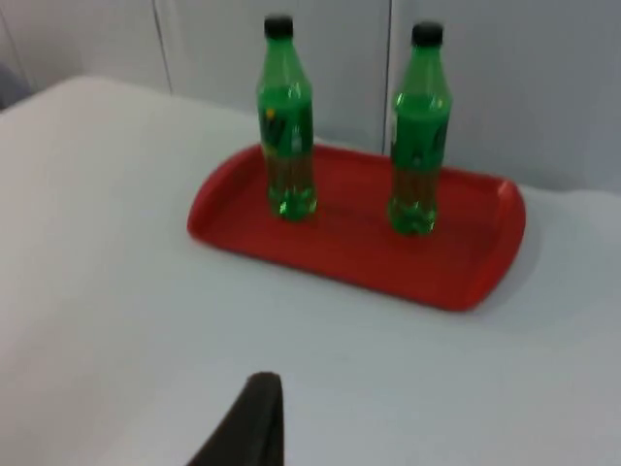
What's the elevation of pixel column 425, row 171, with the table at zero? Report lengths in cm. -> 9 centimeters
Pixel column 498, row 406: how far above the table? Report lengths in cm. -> 0 centimeters
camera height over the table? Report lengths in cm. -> 43 centimeters
